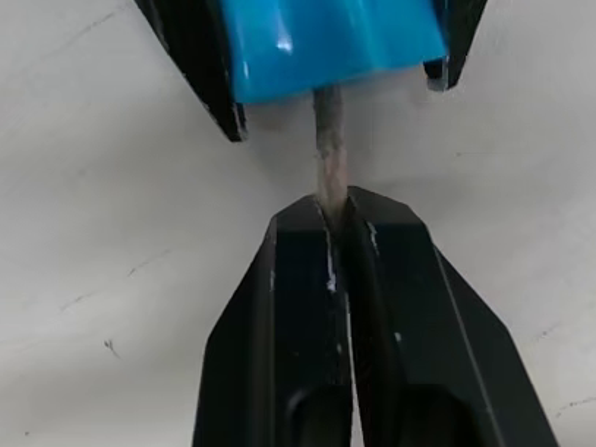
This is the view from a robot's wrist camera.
> What's the range from the camera to the surface at (513, 292)?
10.2 centimeters
> Measure the surface at (63, 381) to the surface at (25, 19), straight line.
6.0 centimeters
> From where this photo was taken, how far away is the surface at (464, 128)?
9.9 centimeters
